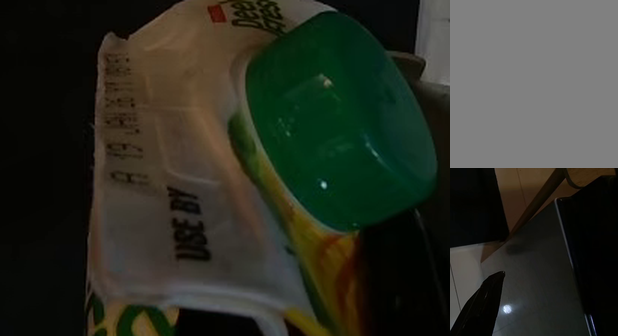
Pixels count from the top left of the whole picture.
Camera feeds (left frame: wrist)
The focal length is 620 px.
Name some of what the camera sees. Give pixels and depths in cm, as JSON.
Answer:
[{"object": "round green cap", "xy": [336, 126], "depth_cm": 6.7}]

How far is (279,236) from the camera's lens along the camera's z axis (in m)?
0.070

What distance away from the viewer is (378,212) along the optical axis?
7.0 centimetres

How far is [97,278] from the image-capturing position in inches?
2.61

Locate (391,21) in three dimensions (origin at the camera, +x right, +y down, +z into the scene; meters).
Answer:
(0.142, -0.125, 0.506)

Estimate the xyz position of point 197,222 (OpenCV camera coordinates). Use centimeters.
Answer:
(-0.3, 0.6, 6.8)

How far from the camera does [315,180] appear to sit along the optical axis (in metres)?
0.069

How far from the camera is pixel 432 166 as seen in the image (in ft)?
0.235

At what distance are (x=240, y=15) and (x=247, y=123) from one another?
32 mm

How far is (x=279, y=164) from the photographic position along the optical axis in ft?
0.233

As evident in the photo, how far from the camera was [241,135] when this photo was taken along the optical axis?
7.4 cm

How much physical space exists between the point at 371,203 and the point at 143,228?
25 mm

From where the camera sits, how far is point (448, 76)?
22.70 inches

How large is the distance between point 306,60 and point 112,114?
0.026 meters

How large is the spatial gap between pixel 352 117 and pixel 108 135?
0.097 feet
